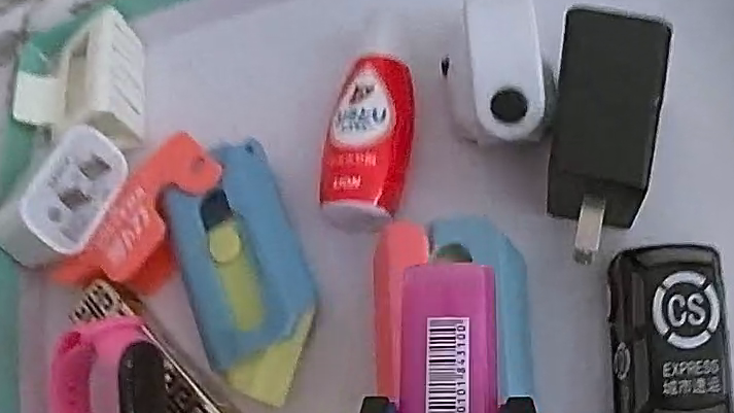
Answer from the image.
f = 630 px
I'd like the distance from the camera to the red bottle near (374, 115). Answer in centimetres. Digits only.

18.8

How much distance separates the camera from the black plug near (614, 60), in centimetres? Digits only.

16.0

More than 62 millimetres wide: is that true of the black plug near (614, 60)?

no

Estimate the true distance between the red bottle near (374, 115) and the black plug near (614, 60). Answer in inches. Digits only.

2.9

